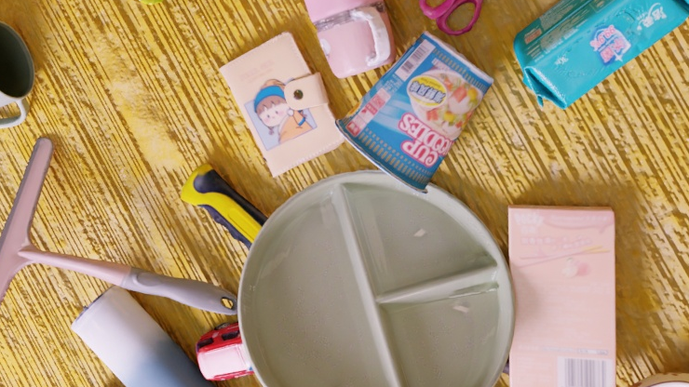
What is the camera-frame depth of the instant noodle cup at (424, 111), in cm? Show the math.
Edge pixels: (461, 54), (374, 165)
Physical span parallel to the image plane ~ 11.7 cm
Span in pixels = sqrt((461 - 374)**2 + (165 - 54)**2) = 141 px
Focal length ~ 850 px
Distance = focal length * physical span / span in pixels = 850 * 11.7 / 141 = 70.5 cm
